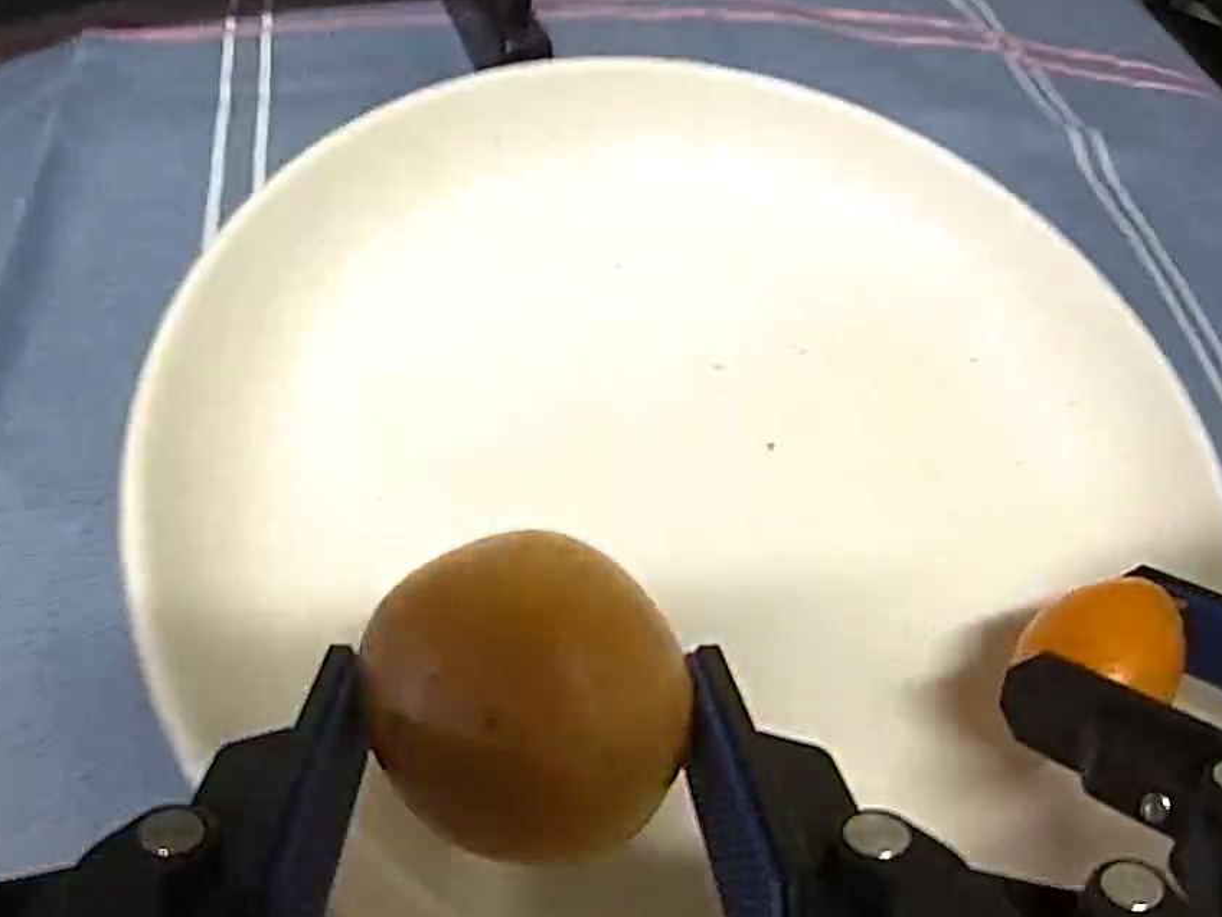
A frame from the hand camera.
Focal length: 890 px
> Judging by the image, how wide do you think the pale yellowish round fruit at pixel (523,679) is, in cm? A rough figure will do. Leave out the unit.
4
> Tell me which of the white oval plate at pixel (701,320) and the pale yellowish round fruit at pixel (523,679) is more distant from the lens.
white oval plate
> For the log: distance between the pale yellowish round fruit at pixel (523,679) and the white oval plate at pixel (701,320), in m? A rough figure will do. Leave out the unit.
0.14
